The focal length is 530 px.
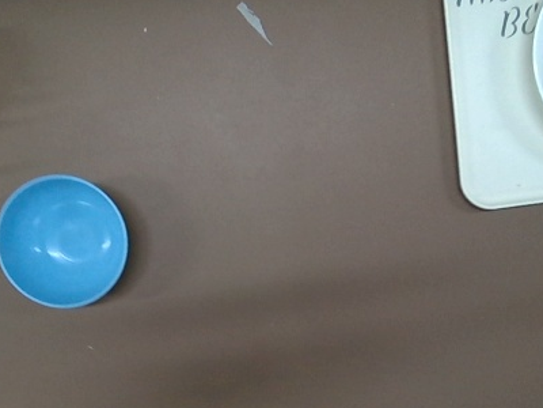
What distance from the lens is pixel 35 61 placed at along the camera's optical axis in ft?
1.855

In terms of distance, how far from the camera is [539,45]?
1.825ft

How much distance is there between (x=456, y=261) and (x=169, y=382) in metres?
0.344

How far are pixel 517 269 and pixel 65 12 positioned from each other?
0.560 meters

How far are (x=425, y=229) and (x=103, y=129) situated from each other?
0.364 m

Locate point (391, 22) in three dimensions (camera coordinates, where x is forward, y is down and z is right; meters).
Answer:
(0.578, -0.190, 0.126)

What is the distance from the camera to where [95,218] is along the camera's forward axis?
1.820 ft

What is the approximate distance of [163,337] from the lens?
1.863ft

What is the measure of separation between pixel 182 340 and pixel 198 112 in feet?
0.817

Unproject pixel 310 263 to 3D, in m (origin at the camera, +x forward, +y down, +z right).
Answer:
(0.573, 0.065, 0.042)

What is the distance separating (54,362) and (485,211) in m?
0.502

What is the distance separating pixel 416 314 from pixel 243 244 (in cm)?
20.5

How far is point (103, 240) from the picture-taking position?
55.7cm

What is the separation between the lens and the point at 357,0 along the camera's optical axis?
1.892ft

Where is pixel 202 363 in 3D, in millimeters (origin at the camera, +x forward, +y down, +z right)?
(569, 177, -76)

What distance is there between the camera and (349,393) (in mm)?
573

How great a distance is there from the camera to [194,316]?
22.40 inches

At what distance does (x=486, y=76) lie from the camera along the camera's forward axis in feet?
1.909
